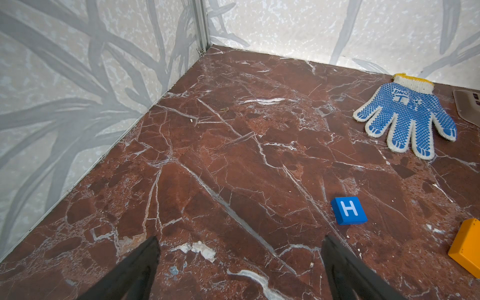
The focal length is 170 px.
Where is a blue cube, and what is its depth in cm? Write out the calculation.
Pixel: (349, 211)
Endpoints: (335, 215), (361, 206)
Apparent size = √((361 − 335)² + (215 − 206)²) = 28 px
True size ≈ 3.4 cm
Distance from the camera = focal length × true size ÷ apparent size = 170 × 3.4 ÷ 28 = 20.6 cm
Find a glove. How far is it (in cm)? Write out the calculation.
Pixel: (404, 104)
Endpoints: (380, 86), (433, 148)
Apparent size = √((433 − 380)² + (148 − 86)²) = 82 px
True size ≈ 15.1 cm
Distance from the camera = focal length × true size ÷ apparent size = 170 × 15.1 ÷ 82 = 31.3 cm
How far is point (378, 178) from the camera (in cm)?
25.2
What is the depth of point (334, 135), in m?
0.300
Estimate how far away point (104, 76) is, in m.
0.316
